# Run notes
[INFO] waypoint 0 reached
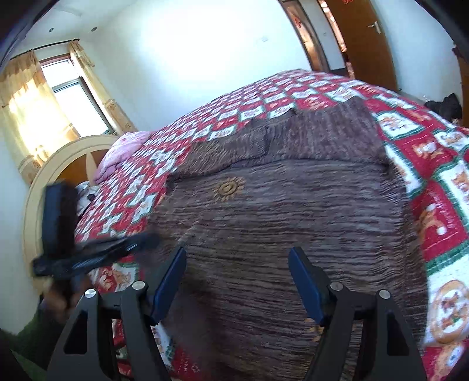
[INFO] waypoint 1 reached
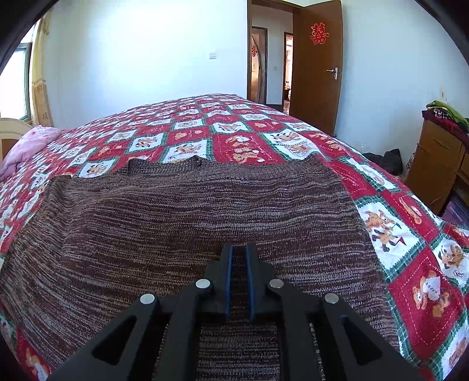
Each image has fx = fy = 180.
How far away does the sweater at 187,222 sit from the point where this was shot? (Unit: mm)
About 136 millimetres.

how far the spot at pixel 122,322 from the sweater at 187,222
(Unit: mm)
About 94 millimetres.

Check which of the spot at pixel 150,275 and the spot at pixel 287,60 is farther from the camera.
The spot at pixel 287,60.

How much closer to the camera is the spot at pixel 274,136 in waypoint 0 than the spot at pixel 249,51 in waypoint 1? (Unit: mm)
1349 millimetres.

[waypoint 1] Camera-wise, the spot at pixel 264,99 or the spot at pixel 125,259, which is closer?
The spot at pixel 125,259.

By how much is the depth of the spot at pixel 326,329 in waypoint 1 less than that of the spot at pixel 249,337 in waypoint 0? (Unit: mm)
88 millimetres.

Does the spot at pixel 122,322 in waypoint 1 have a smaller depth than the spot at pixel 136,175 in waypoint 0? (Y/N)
Y.

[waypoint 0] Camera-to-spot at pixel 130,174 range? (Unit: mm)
About 758 millimetres.

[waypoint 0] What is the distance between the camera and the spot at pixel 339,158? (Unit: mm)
About 206 millimetres.

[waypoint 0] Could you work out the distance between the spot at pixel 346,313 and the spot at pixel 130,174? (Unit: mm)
About 914 millimetres.

